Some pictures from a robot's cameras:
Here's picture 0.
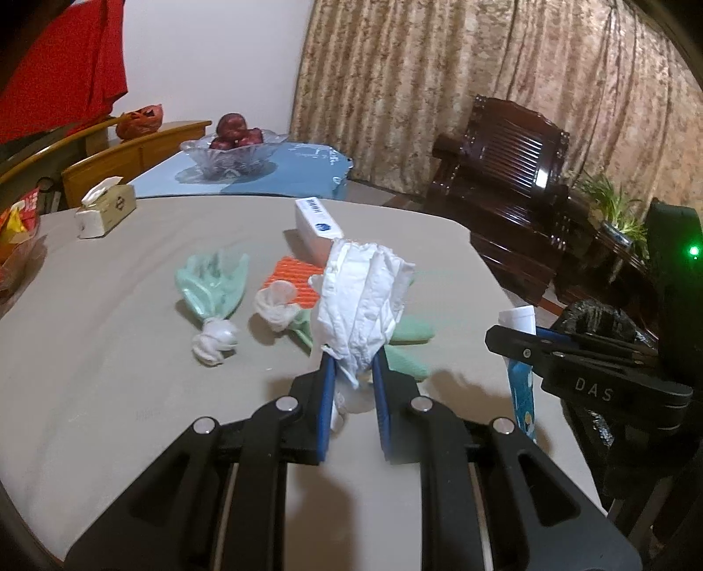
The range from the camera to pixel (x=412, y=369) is 0.22 m.
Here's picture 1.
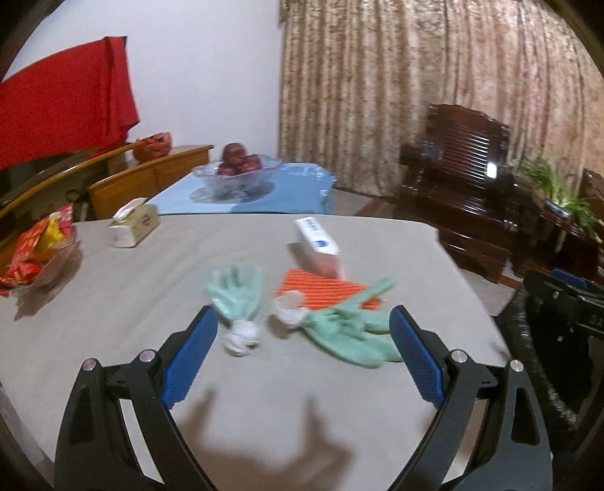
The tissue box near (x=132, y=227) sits 0.39 m from the camera.
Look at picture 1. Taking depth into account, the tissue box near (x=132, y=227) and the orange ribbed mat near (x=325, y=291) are 0.42 m apart.
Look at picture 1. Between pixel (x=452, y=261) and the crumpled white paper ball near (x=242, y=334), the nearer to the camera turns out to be the crumpled white paper ball near (x=242, y=334).
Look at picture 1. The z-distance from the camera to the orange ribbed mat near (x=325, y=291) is 0.30 m.
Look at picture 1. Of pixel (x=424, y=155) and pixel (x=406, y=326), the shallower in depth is pixel (x=406, y=326).
